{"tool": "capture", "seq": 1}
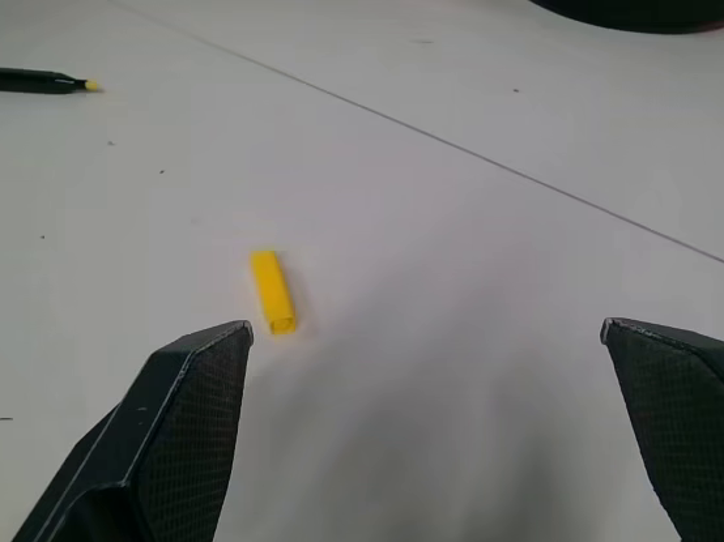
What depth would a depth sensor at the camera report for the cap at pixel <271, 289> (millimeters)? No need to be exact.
169
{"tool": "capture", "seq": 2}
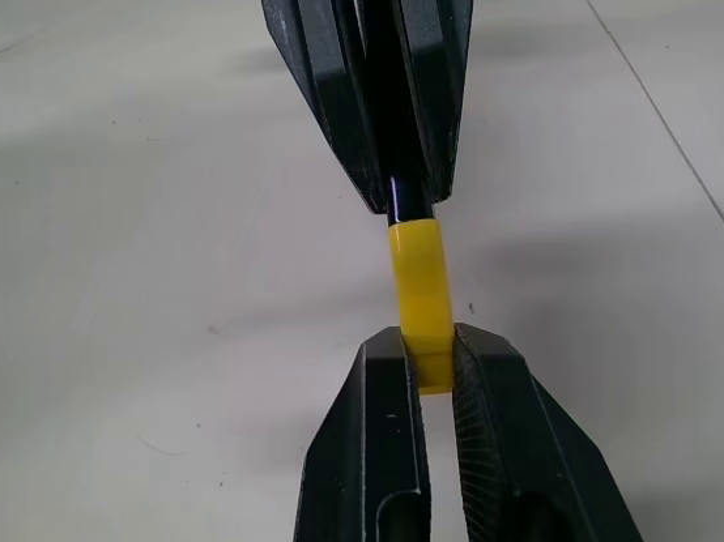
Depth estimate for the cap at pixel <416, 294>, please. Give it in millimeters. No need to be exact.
92
